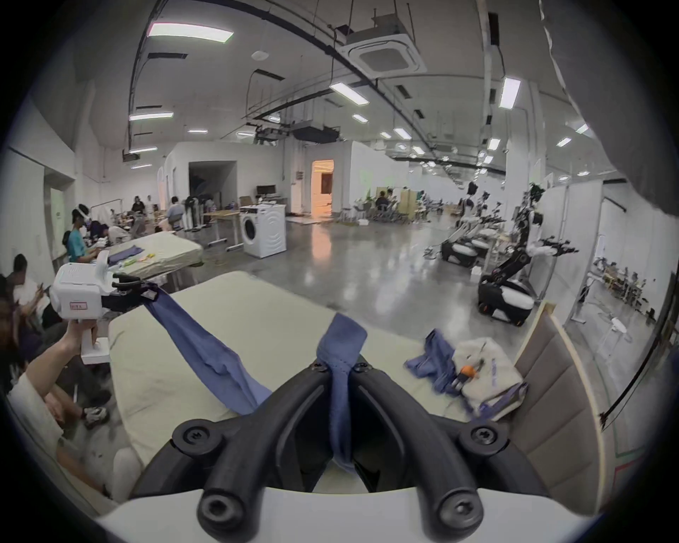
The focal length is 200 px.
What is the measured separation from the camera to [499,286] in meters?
1.762

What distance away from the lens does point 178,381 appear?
21.48 inches

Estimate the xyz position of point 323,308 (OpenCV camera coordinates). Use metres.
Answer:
(-0.095, 0.214, 1.153)

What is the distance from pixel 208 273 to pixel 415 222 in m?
6.498

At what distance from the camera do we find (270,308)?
1116 millimetres

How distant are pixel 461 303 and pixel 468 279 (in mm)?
916

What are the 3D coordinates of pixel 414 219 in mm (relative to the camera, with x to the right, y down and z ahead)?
(2669, -1880, 6675)

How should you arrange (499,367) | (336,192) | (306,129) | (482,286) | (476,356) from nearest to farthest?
(499,367) → (476,356) → (482,286) → (306,129) → (336,192)

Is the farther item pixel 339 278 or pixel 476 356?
pixel 339 278

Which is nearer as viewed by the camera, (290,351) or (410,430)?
(410,430)

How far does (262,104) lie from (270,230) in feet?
17.147

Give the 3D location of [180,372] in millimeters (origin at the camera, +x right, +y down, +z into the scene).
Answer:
(-652, 415, 589)

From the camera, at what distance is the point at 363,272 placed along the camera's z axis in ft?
9.569

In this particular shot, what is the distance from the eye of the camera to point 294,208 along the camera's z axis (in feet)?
24.693

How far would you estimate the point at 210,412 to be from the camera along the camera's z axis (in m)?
0.478

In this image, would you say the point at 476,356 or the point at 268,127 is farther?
the point at 268,127

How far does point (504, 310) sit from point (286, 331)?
2171mm

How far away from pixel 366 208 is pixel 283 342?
258.54 inches

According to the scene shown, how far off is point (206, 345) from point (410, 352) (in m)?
0.812

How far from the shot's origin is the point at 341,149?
6277 mm

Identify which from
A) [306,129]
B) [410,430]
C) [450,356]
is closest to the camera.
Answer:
[410,430]

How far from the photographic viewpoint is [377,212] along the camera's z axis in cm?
686.6

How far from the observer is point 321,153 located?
6.705 m
